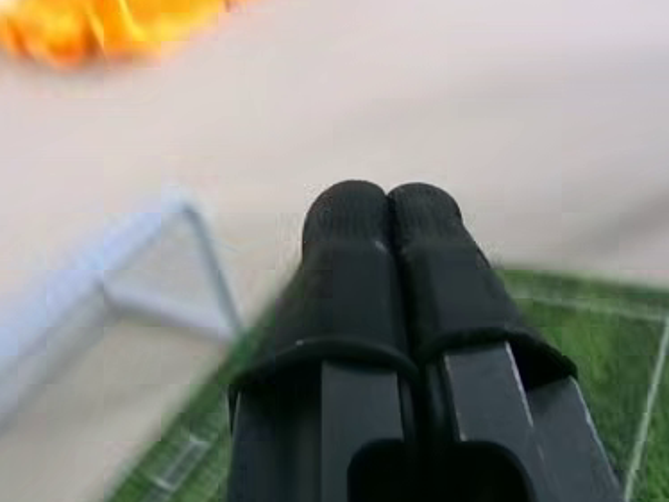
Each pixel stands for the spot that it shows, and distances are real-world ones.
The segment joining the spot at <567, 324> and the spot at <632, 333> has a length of 18 mm.
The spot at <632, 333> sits 207 mm from the camera.
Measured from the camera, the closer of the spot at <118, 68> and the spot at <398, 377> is the spot at <398, 377>.
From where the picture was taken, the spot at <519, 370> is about 67 mm away.
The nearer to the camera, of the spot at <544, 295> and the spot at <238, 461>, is the spot at <238, 461>.
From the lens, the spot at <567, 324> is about 217 mm away.
